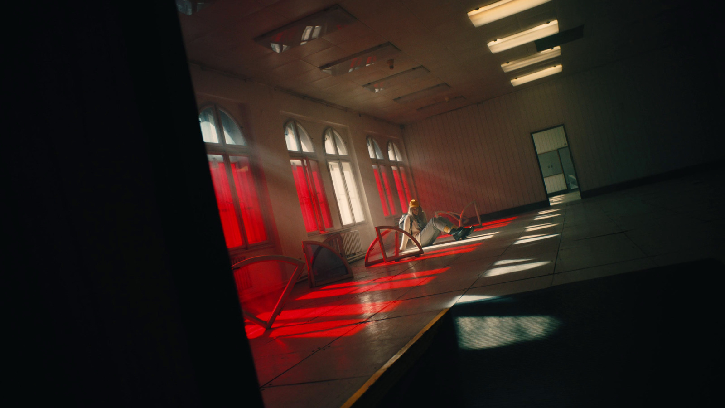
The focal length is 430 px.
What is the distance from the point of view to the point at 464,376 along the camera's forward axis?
8.08 ft

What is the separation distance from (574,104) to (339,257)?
1042 centimetres

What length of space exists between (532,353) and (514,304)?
0.93ft

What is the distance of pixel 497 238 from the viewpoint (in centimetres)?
756

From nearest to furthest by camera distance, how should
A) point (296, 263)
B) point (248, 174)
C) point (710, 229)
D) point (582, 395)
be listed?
1. point (582, 395)
2. point (710, 229)
3. point (296, 263)
4. point (248, 174)

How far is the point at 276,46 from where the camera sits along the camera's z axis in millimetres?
6461

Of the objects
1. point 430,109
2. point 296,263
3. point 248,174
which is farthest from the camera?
point 430,109

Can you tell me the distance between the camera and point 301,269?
4.79 metres

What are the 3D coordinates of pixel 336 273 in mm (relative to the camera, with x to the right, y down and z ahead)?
(-411, 1098, 6789)

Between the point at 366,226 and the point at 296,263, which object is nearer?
the point at 296,263

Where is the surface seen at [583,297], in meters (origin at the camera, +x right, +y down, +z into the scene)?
(1.24, 0.53, 2.41)

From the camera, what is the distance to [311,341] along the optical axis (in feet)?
10.6

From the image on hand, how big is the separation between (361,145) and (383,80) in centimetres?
243

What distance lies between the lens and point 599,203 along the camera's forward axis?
989cm

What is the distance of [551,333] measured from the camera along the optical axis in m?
2.36

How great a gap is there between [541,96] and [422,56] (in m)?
6.97

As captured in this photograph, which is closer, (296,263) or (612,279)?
(612,279)

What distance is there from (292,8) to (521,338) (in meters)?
4.86

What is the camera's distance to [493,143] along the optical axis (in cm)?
1422

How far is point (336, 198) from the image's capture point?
978 centimetres

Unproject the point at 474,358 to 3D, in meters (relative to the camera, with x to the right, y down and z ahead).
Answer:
(0.65, 0.89, 2.49)

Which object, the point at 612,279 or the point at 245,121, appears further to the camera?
the point at 245,121

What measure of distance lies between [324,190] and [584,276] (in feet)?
22.6
